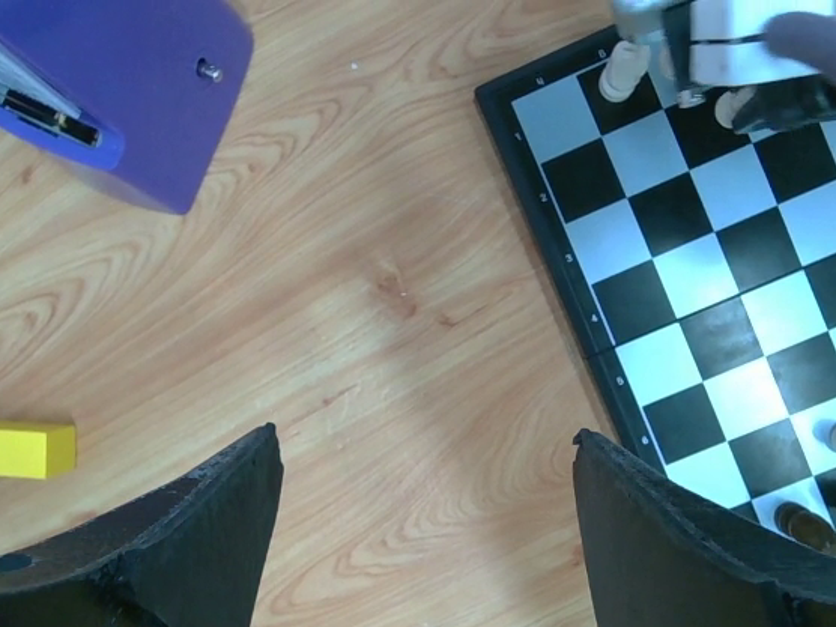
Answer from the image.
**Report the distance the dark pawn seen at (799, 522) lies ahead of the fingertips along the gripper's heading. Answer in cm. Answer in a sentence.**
Measured along the approach axis, the fingertips are short of the dark pawn seen at (799, 522) by 5.3cm.

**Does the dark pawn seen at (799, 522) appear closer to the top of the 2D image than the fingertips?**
No.

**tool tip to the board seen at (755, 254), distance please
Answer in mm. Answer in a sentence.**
Measured from the fingertips, the board seen at (755, 254) is 234mm away.

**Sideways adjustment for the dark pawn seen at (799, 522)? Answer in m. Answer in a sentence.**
The lateral offset of the dark pawn seen at (799, 522) from the gripper fingertips is 0.172m to the right.

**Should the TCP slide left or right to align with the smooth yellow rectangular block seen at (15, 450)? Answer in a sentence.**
Horizontally, the smooth yellow rectangular block seen at (15, 450) is offset from the gripper to the left.

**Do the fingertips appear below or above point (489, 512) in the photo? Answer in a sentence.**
In the photo, the fingertips are above point (489, 512).

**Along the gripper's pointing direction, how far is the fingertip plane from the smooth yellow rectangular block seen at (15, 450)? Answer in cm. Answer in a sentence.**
Projected onto the approach axis, the distance from the fingertips to the smooth yellow rectangular block seen at (15, 450) comes to 9.5cm.

